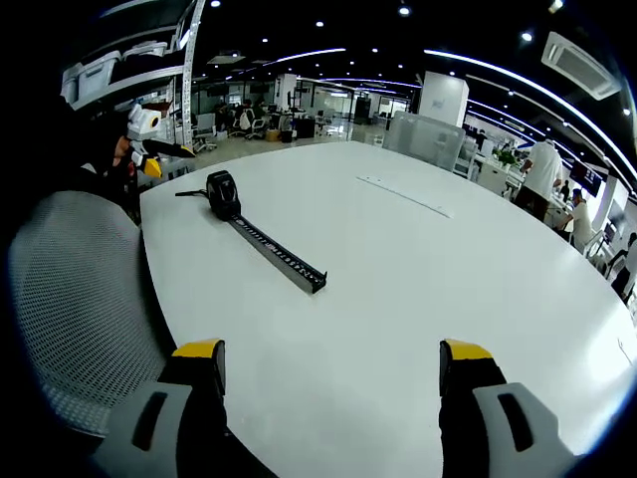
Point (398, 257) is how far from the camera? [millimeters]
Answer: 335
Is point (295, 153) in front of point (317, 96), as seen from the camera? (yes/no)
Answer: yes
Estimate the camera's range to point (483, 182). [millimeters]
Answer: 2381
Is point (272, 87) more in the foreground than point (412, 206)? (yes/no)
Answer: no
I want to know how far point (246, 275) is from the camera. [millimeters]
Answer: 275
